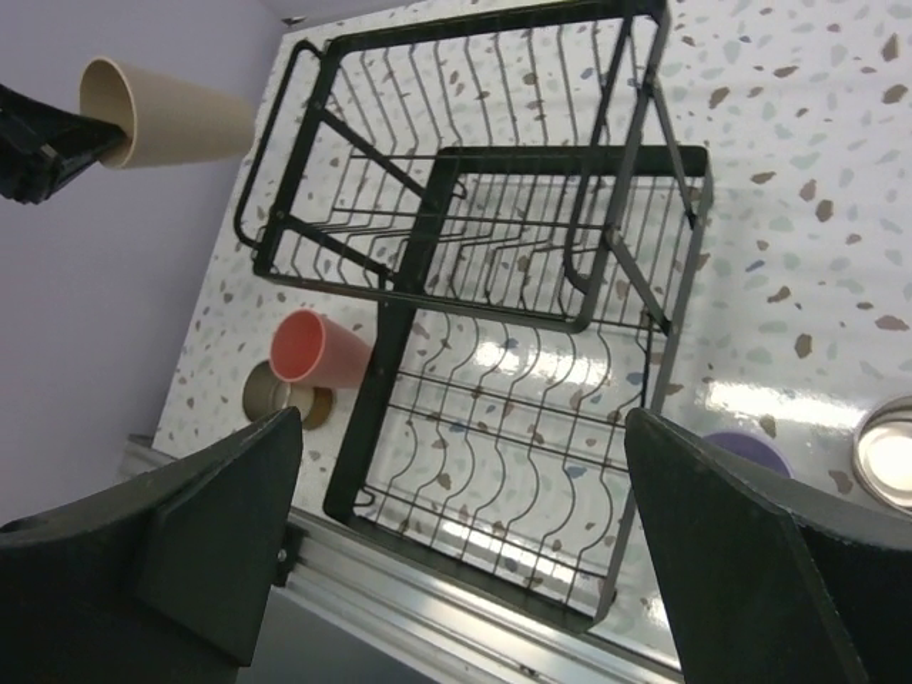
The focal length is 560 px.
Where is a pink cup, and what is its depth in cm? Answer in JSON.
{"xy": [321, 342], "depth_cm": 62.4}
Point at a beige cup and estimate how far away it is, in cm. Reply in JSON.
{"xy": [175, 121], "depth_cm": 47.1}
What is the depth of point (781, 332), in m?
0.465
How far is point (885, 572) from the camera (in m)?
0.057
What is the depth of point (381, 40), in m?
0.424
